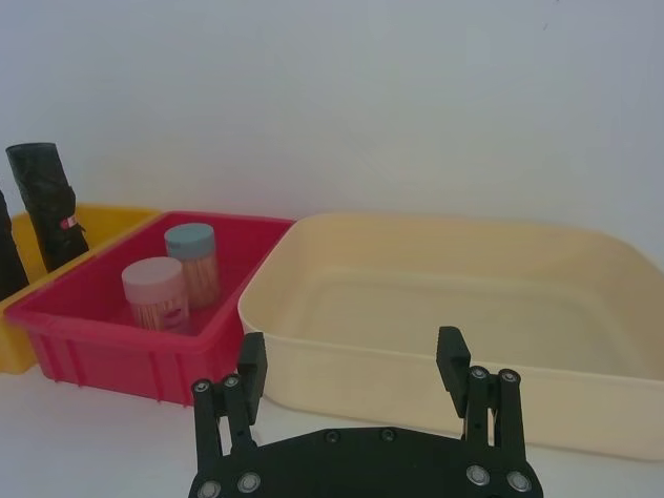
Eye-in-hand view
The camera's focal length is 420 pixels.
Depth of the point at column 172, row 455 from the viewer (centimetres)? Answer in JSON.
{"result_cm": 28.8}
Which one's nearer, the point at column 333, row 19 or the point at column 36, row 139? Answer in JSON.
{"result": "point at column 333, row 19"}
The point at column 175, row 231 closer than 50 cm to the lens? Answer in JSON.
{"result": true}
Which is nearer to us in this shot, the point at column 228, row 202 or the point at column 478, row 414? Answer in JSON.
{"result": "point at column 478, row 414"}
How far is the point at column 36, row 139 away from the point at column 175, row 231 (centimetres)? Answer in JSON.
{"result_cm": 34.9}
I want to know how far the point at column 83, row 308 is from the camera. Report lengths in centimetres. Answer in JSON.
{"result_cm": 39.3}
